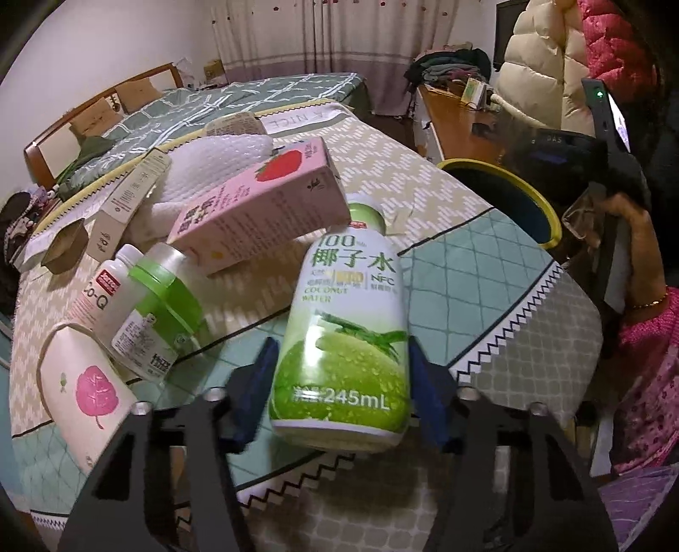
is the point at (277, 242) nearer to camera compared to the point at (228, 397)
no
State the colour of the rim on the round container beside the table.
Yellow.
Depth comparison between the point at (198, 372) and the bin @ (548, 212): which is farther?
The more distant is the bin @ (548, 212).
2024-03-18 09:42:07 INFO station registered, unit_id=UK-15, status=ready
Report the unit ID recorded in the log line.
The unit ID is UK-15.
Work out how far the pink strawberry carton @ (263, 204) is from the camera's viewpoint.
13.7 centimeters.
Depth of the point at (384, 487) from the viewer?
I'd estimate 9.7 centimeters.
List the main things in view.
Bottles, cartons, a paper cup, a patterned tablecloth, a bed, curtains, puffy jackets, a bin, a person's arm and a gripper.
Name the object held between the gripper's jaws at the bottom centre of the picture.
It is a bottle of coconut water.
